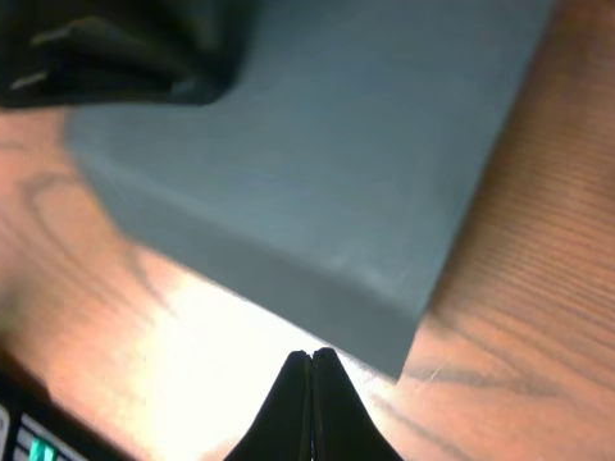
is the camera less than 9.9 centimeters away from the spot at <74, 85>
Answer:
No.
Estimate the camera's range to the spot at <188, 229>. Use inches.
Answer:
Around 8 inches.
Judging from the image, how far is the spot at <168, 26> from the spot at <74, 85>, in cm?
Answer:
Around 4 centimeters.
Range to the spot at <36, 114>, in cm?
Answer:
Around 33 centimeters.
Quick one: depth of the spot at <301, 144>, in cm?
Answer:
Around 16 centimeters.
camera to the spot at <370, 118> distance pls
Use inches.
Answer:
Around 6 inches.
